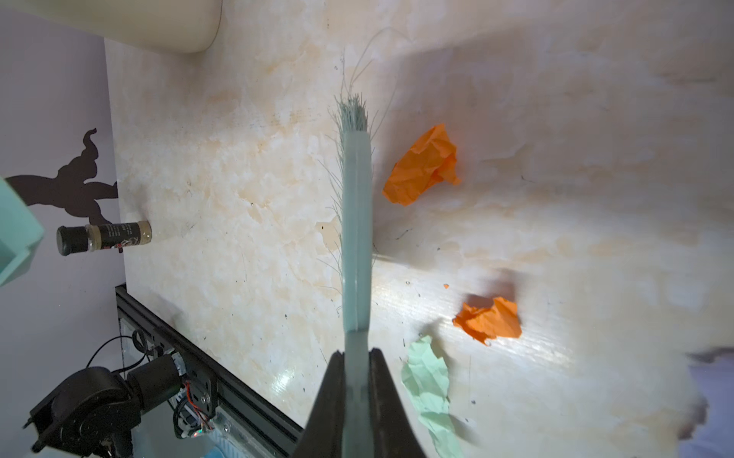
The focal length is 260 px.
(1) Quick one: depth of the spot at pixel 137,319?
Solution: 543 millimeters or so.
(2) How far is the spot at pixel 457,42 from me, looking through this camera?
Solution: 168 millimeters, roughly.
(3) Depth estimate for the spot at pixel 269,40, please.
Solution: Roughly 257 millimeters from the viewpoint.
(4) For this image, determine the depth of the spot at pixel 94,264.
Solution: I'd estimate 572 millimeters.
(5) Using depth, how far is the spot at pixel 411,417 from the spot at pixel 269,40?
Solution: Best guess: 352 millimeters.
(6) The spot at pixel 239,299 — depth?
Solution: Somewhere near 333 millimeters.
